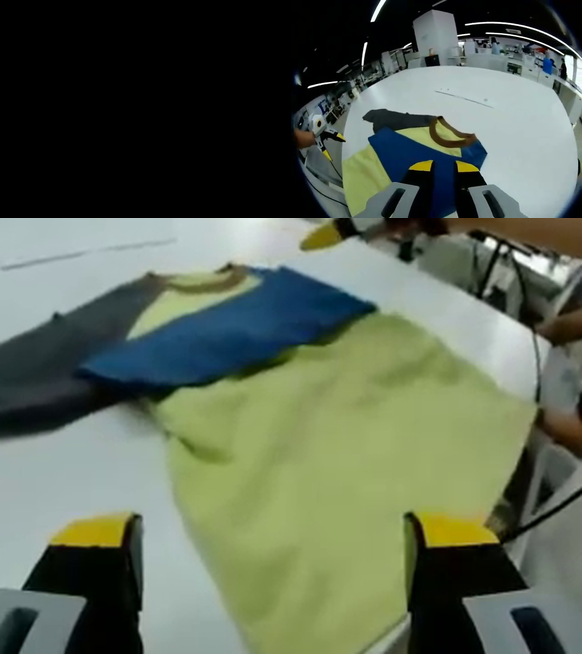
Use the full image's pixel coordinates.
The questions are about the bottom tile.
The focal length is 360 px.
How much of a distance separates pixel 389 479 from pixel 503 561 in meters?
0.165

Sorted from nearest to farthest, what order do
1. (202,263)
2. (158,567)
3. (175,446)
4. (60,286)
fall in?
(158,567) < (175,446) < (60,286) < (202,263)

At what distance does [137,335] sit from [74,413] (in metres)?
0.109

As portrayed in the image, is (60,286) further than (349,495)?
Yes

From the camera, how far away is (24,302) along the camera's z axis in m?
0.306

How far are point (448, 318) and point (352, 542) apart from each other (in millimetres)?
439

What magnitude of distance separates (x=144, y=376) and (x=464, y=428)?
0.896 ft

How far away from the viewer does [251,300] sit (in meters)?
0.374

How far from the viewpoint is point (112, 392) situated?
0.815 feet

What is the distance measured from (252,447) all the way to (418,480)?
0.121 meters

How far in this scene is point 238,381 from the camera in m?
0.279

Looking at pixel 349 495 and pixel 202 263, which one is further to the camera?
pixel 202 263

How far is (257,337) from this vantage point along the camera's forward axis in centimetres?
31.4

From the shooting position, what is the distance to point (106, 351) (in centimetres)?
26.2

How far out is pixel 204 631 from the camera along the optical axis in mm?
157

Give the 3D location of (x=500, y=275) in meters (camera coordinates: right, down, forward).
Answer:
(1.209, -0.841, 1.659)

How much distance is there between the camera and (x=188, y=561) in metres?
0.182

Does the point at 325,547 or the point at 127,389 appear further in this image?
the point at 127,389

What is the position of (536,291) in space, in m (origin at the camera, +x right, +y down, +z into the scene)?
(1.474, -0.768, 1.659)

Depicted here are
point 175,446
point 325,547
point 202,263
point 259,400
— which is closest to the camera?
point 325,547

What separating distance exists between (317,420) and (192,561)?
0.457 ft

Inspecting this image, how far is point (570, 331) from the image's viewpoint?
28.72 inches

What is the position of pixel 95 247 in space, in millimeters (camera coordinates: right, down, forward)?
(-304, -278, 445)
